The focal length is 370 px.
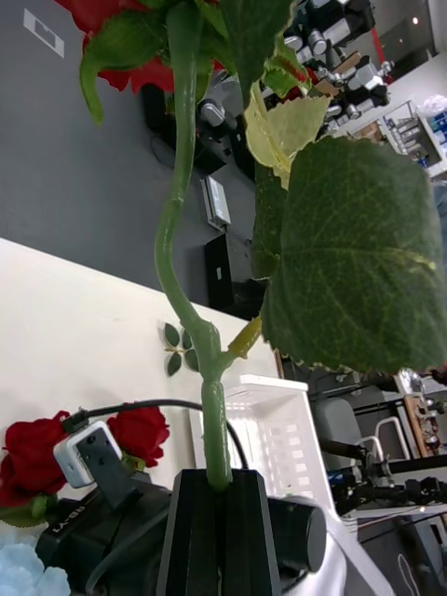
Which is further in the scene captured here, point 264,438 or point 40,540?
point 264,438

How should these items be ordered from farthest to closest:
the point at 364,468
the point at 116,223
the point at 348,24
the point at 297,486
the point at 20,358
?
the point at 348,24 > the point at 116,223 > the point at 364,468 > the point at 297,486 > the point at 20,358

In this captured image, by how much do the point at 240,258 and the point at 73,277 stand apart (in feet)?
6.369

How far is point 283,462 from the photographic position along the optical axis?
0.737 metres

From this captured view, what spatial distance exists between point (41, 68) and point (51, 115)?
279mm

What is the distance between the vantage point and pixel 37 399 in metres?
0.419

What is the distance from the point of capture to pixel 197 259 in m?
2.333

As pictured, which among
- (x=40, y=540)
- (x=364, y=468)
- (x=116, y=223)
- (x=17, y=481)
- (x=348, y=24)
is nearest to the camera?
(x=40, y=540)

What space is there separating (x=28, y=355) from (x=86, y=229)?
1.307 m

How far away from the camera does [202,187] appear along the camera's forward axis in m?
2.758

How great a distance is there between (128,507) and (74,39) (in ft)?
8.437

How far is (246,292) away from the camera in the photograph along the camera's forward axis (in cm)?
229.1

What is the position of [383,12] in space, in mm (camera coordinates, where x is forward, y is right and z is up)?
(5282, 2362, 4184)

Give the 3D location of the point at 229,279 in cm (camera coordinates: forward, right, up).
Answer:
(220.9, 4.8, 11.1)

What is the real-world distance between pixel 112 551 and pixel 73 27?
2696 millimetres

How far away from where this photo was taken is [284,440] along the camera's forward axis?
2.465ft

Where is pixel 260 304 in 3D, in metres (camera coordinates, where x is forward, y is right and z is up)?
(2.393, 0.253, -0.039)

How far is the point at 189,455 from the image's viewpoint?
58.4 cm

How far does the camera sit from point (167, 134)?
2485mm

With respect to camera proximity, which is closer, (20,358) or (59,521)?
(59,521)

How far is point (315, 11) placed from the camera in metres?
2.143

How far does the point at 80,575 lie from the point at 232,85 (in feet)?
9.203

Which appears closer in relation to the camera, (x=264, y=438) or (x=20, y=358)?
(x=20, y=358)
